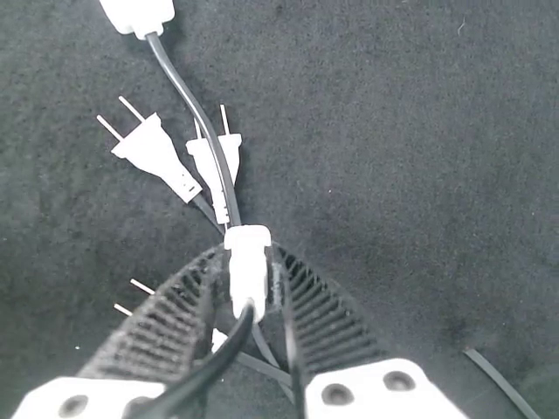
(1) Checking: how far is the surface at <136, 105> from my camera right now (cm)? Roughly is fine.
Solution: 18 cm
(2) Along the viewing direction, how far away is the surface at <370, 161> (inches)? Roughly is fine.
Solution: 8 in
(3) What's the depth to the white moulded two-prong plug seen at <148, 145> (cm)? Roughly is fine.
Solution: 17 cm
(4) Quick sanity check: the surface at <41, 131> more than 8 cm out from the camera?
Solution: Yep
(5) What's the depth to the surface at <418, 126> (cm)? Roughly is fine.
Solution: 20 cm
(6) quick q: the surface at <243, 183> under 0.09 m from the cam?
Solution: Nope
